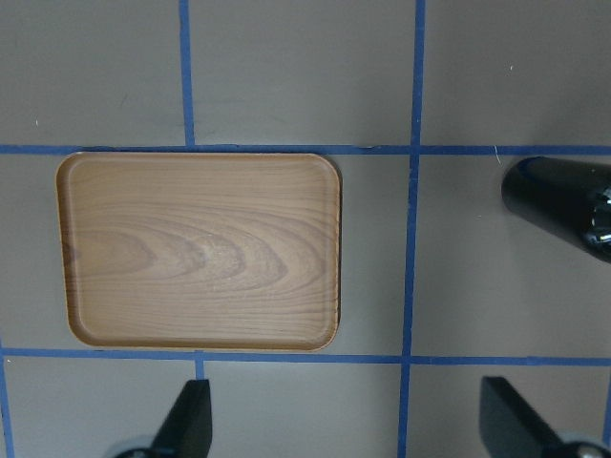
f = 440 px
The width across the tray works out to 31.2 centimetres.
